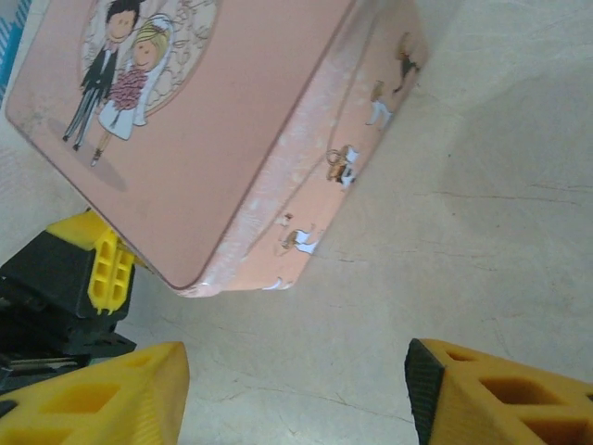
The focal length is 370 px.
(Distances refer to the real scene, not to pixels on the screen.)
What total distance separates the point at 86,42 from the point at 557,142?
0.273 metres

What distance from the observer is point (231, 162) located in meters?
0.159

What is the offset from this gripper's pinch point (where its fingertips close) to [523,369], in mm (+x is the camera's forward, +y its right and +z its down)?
(-21, 45, -6)

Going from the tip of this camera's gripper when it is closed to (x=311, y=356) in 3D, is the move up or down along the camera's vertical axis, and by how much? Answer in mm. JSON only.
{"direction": "down", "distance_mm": 44}

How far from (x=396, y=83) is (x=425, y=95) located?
0.025 metres

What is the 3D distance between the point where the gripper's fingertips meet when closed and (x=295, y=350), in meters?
0.138

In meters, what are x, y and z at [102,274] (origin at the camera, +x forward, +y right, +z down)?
(0.219, -0.115, 0.031)

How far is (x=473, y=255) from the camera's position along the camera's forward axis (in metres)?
0.184

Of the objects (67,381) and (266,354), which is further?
(266,354)

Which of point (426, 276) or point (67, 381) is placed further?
point (426, 276)

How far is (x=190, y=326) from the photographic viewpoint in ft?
0.874

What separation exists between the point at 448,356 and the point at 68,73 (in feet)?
0.875

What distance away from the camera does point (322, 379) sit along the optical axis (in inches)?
8.37

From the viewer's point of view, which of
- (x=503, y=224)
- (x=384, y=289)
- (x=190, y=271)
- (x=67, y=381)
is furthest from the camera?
(x=384, y=289)

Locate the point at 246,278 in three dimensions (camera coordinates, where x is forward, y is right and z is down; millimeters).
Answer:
(181, -23, 27)

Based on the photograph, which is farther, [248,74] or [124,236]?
[124,236]

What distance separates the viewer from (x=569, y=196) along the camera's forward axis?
16.8 cm

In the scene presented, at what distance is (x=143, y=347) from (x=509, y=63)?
31.0 cm

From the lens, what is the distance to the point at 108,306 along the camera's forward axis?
0.728 ft

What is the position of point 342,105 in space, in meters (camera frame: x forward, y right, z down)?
(0.166, 0.023, -0.054)

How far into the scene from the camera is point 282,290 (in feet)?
0.767

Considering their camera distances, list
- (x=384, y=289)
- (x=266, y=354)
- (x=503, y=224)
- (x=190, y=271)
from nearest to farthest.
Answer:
(x=190, y=271), (x=503, y=224), (x=384, y=289), (x=266, y=354)

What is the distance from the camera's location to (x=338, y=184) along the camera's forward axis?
0.206 m

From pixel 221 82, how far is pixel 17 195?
1.253 feet

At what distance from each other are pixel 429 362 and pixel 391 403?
0.134 meters

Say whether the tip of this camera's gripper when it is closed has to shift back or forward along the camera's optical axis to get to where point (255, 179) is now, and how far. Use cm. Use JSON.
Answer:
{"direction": "forward", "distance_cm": 6.0}

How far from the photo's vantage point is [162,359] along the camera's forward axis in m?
0.079
